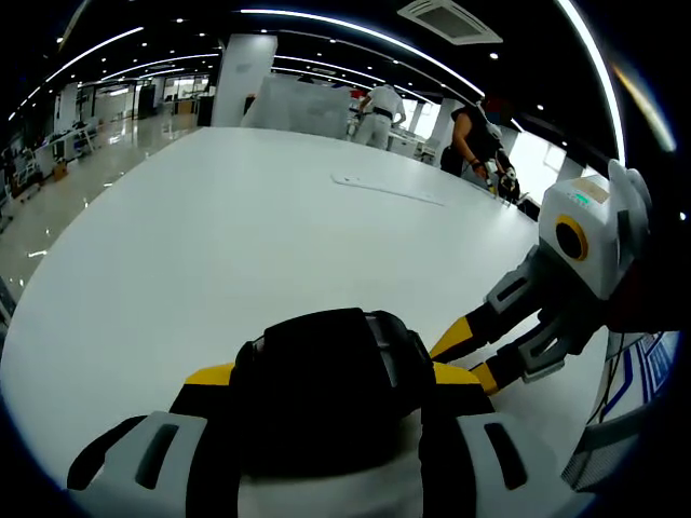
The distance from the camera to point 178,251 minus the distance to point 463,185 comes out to -31.7 in.
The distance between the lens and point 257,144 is 22.8 in.
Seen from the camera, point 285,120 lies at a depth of 35.0 in.
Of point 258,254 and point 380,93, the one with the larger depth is point 380,93.
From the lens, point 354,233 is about 12.0 in away.
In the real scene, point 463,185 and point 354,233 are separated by 39.3 in, point to point.
